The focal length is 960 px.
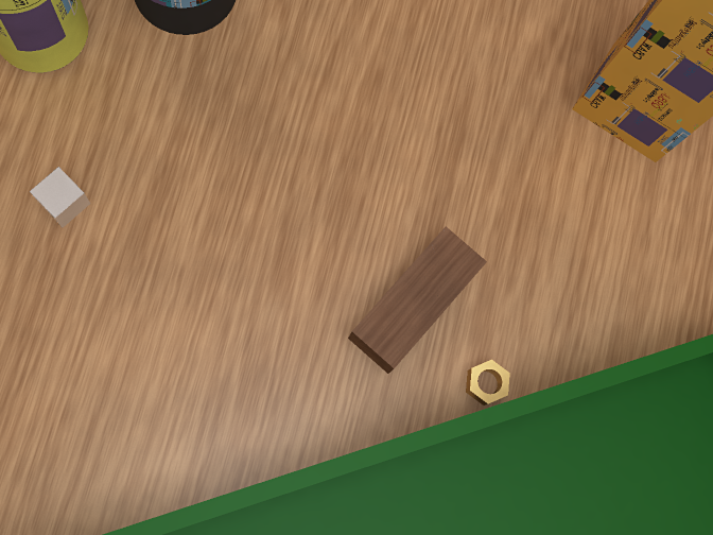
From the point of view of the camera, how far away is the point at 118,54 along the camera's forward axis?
678 millimetres

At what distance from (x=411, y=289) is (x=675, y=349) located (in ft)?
0.548

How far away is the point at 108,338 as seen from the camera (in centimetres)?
63.3

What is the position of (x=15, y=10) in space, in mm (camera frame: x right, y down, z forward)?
(-207, -156, 578)

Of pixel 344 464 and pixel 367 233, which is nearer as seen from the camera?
pixel 344 464

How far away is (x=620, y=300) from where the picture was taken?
674 millimetres

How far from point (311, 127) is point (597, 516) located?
32.7 cm

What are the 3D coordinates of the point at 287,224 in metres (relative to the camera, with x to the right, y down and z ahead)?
(-0.048, -0.030, 0.663)

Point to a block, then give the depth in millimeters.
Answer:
(417, 299), 630 millimeters

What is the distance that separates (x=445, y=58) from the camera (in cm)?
70.2

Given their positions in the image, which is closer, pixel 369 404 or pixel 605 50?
pixel 369 404

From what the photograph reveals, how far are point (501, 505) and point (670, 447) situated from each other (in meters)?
0.122

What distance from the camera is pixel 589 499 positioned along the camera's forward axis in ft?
2.095

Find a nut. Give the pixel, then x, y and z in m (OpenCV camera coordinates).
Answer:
(499, 376), at (0.095, 0.072, 0.643)

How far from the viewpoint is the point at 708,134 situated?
2.326ft

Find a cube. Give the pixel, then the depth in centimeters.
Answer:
(59,196), 62.6 centimeters

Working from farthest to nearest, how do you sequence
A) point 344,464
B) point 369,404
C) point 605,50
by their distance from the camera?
point 605,50 > point 369,404 > point 344,464

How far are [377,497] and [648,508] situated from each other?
0.180m

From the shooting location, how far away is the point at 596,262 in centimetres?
67.9

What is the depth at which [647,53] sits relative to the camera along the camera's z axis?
0.595m
